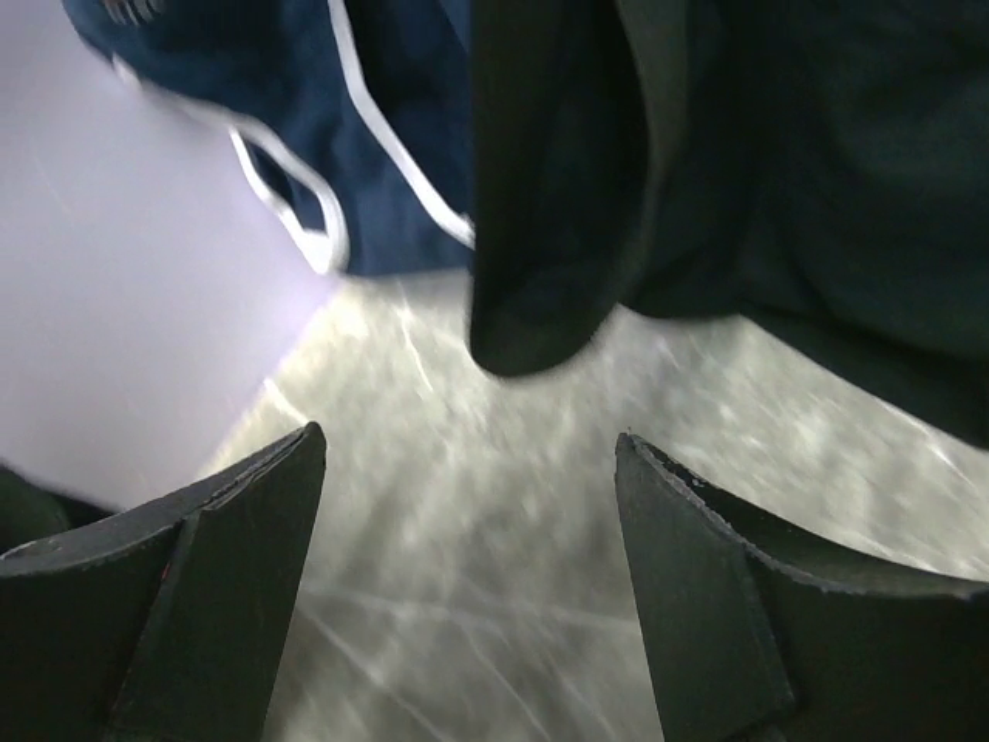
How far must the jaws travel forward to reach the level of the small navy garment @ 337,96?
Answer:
16 cm
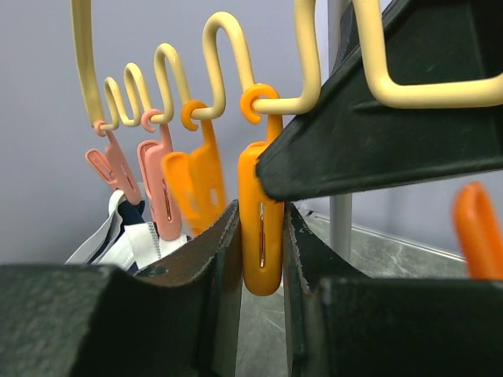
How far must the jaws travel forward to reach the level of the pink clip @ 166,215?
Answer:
2 cm
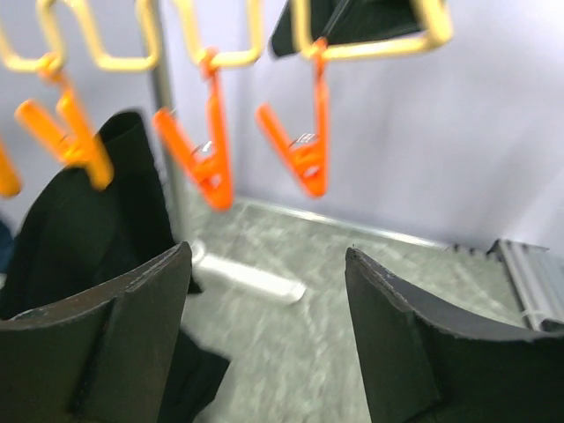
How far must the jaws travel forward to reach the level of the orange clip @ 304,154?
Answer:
5 cm
